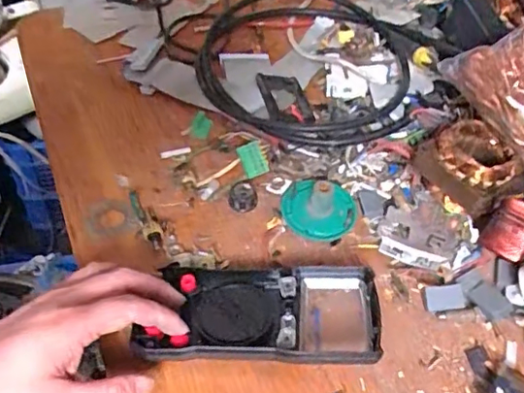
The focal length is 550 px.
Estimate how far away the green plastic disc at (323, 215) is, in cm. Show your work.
Edge pixels: (279, 210), (357, 210)
Real size ≈ 7.0 cm
Size in pixels = 357 − 279 = 78 px
Distance = focal length × real size ÷ size in pixels = 550 × 7.0 ÷ 78 = 49.4 cm
